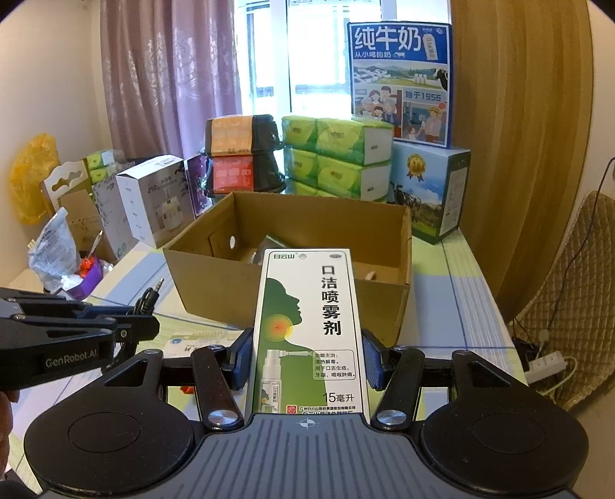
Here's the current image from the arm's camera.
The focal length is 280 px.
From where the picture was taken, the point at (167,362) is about 8.2 cm away.
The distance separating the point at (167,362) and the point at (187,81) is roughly 173.4 cm.
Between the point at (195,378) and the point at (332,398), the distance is 5.8 cm.
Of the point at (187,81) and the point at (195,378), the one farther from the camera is the point at (187,81).
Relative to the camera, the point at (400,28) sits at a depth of 41.1 cm.
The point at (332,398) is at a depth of 10.8 cm.
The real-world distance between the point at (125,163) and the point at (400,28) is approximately 139.7 cm.
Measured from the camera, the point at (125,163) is 122.2 cm away.
